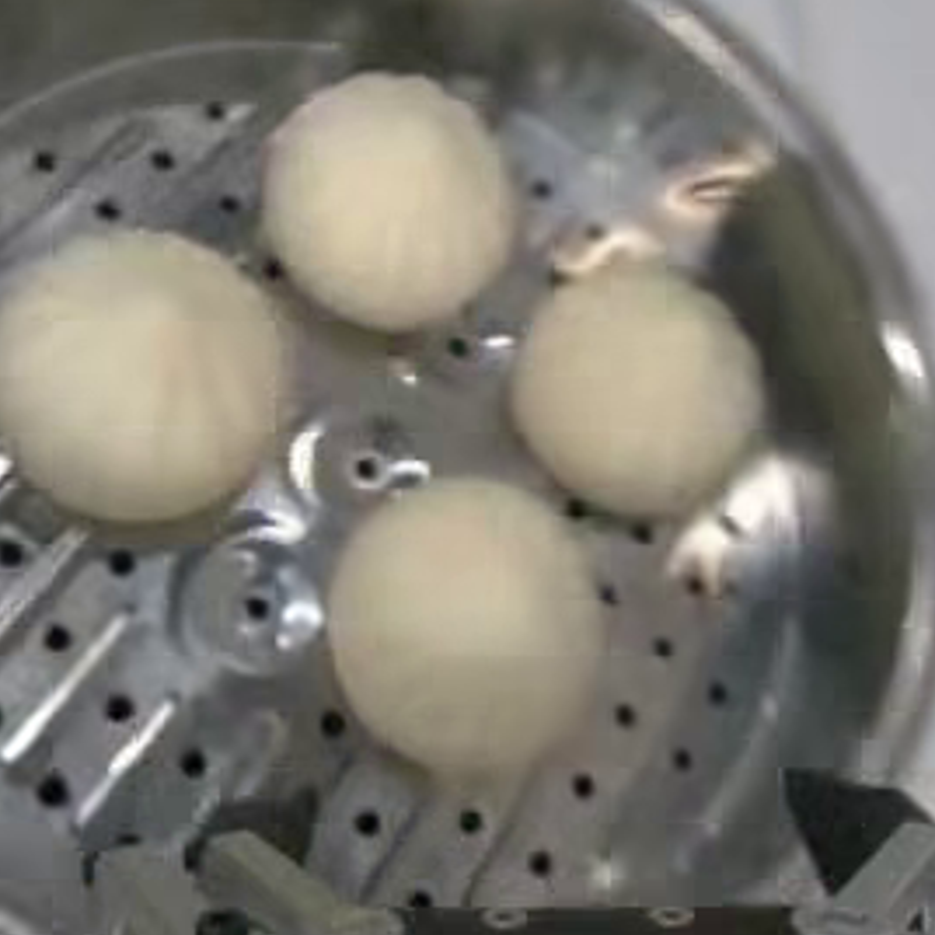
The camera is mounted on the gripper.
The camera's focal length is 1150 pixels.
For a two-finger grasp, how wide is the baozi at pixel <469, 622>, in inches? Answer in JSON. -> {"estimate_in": 2.7}
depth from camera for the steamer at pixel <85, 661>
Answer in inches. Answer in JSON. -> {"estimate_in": 11.2}
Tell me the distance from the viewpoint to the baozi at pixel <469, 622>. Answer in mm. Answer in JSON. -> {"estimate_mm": 267}
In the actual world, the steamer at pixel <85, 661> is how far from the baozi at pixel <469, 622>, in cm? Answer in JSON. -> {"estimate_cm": 9.7}
